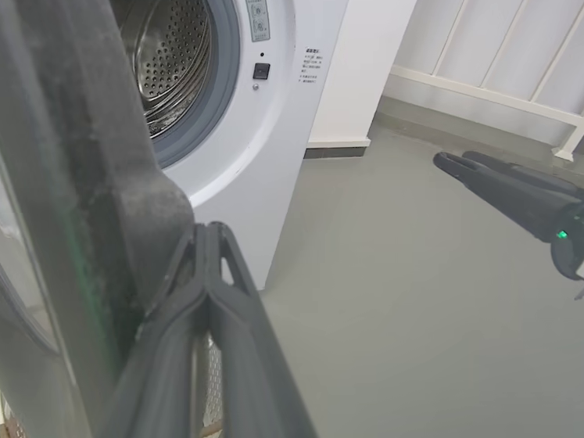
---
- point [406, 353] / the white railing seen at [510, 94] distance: 1.392 m
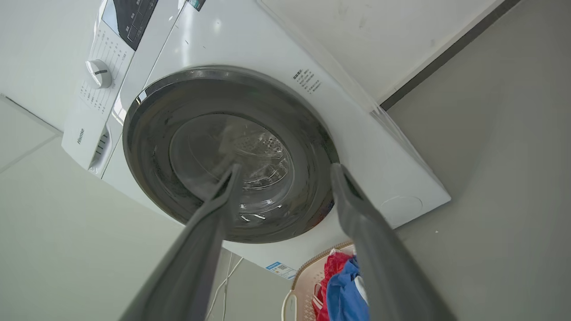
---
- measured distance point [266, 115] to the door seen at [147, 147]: 0.276 m
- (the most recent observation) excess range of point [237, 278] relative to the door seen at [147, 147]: 0.745 m
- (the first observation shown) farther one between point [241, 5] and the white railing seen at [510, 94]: the white railing seen at [510, 94]
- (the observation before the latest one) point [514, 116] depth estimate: 1.789 m
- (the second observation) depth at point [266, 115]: 0.408 m
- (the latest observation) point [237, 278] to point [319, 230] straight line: 0.830 m
